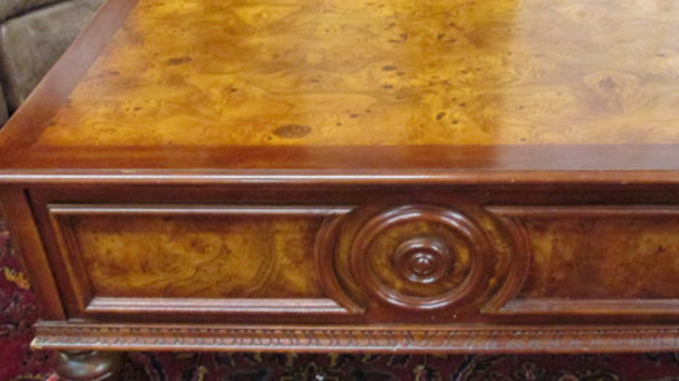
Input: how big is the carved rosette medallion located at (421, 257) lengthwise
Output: about 0.3 m
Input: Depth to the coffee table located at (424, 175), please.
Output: about 1.5 m
